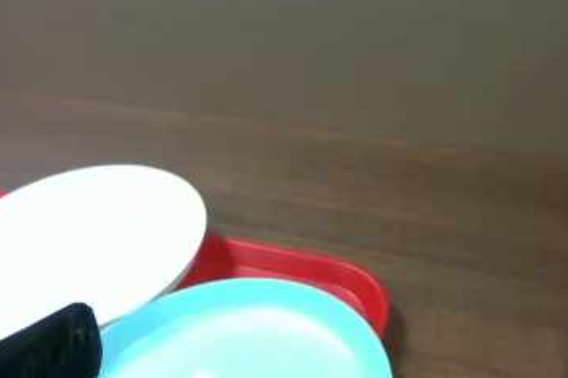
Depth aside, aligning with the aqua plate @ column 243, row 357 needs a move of 6.4 cm to the left and 17.5 cm down.
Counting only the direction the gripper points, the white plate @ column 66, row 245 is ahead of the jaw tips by 26.0 cm.
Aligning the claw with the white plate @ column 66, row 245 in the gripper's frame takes 22.3 cm to the left and 17.3 cm down.
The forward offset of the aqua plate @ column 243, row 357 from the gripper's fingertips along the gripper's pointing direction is 15.3 cm.
